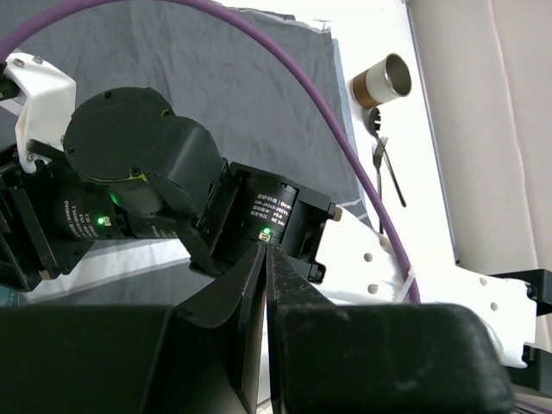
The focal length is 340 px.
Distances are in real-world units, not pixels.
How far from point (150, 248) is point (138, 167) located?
256 millimetres

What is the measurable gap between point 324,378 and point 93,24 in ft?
1.540

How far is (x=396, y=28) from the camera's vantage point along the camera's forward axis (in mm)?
744

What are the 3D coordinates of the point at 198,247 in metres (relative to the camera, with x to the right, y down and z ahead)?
(-0.051, 0.023, 0.217)

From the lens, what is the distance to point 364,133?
0.642 metres

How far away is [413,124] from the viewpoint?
746 millimetres

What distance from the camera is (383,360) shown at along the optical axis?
3.0 centimetres

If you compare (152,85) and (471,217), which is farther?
(471,217)

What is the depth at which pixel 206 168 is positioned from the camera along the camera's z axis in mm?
195

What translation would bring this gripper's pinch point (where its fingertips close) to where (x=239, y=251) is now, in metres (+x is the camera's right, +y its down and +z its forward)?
(-0.020, 0.010, 0.073)

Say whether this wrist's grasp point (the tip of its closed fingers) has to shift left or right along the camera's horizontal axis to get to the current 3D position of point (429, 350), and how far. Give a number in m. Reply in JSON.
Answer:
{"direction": "right", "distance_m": 0.020}

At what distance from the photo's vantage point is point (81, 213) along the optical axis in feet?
0.760

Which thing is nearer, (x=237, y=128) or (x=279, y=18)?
(x=237, y=128)

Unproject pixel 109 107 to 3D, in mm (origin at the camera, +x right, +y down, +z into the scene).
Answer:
(-88, -54, 174)

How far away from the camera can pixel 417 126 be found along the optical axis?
2.468ft

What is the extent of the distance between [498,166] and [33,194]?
0.834 meters

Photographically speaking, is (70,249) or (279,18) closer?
(70,249)

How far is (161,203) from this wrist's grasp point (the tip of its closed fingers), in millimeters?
84

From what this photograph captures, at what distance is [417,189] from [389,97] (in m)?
0.227

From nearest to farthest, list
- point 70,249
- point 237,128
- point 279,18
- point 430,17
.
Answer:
1. point 70,249
2. point 237,128
3. point 279,18
4. point 430,17

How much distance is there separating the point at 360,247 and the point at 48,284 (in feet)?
1.013

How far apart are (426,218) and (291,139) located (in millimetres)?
392

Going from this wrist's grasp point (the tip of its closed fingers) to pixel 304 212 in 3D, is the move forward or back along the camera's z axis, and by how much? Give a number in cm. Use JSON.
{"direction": "forward", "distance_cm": 8.7}

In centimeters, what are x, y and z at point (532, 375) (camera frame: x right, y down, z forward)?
(18.1, 11.7, 23.9)

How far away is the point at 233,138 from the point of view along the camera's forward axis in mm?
470

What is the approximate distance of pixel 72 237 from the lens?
0.807 feet

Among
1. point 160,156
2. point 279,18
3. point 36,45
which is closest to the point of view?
point 160,156
